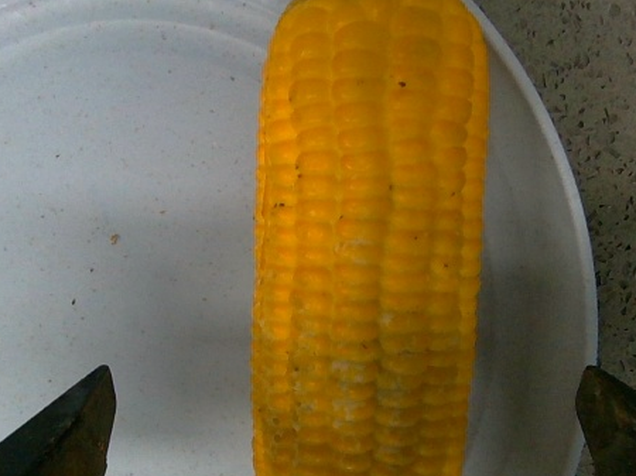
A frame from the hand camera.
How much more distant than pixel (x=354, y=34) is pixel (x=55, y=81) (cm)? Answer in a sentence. Pixel (x=55, y=81) sits deeper in the scene than pixel (x=354, y=34), by 4 cm.
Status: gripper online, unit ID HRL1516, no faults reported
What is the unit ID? HRL1516
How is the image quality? Somewhat soft and grainy
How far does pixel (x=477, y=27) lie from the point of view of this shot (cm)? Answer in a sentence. From the look of it, pixel (x=477, y=27) is 11 cm from the camera.
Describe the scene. A yellow corn cob lies on a pale round plate with small dark specks scattered on it. The plate rests on a speckled grey-brown surface. Dark gripper fingertips show at the lower left and right edges.
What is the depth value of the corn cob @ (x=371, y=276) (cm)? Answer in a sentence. In camera coordinates, the corn cob @ (x=371, y=276) has a depth of 10 cm.
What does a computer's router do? A router forwards data between networks, such as a home network and the internet.
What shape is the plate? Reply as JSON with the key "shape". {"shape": "round"}
